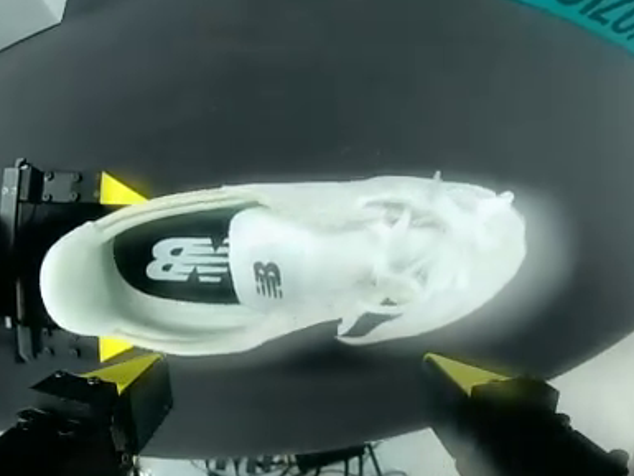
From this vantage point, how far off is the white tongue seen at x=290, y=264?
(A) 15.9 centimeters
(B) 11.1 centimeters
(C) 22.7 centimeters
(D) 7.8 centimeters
A
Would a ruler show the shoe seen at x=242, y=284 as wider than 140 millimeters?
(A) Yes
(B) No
B
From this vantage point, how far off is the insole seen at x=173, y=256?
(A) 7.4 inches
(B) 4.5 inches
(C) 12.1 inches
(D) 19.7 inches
A
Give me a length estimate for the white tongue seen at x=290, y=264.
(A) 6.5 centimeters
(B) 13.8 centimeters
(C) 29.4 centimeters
A
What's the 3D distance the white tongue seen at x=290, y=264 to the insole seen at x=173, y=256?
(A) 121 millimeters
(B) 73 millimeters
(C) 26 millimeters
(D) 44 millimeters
B
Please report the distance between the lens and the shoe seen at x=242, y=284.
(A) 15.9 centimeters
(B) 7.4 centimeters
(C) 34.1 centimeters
A
